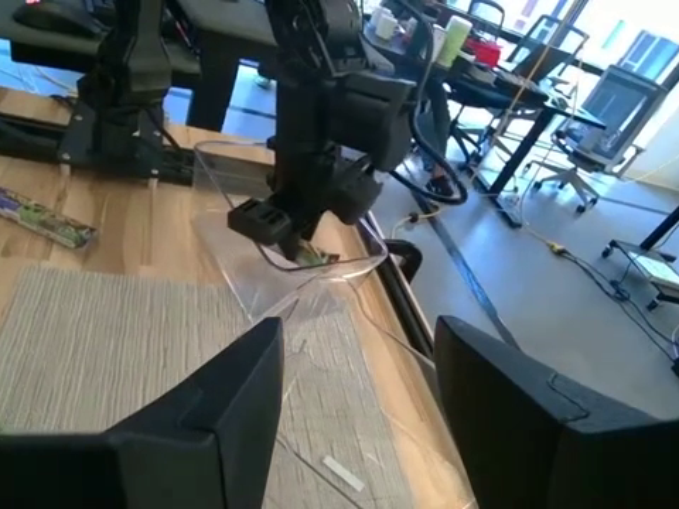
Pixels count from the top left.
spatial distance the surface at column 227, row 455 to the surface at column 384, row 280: 23 inches
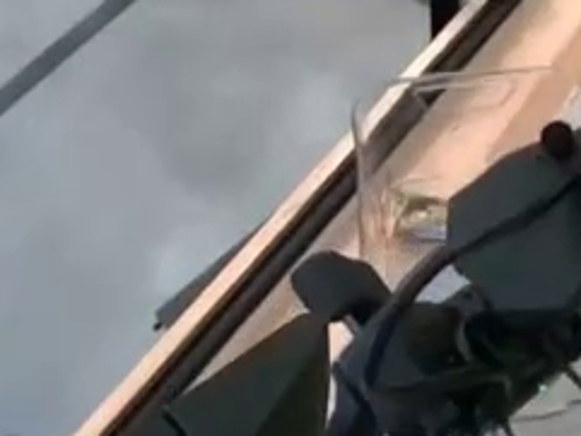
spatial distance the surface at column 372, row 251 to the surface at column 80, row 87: 63 inches
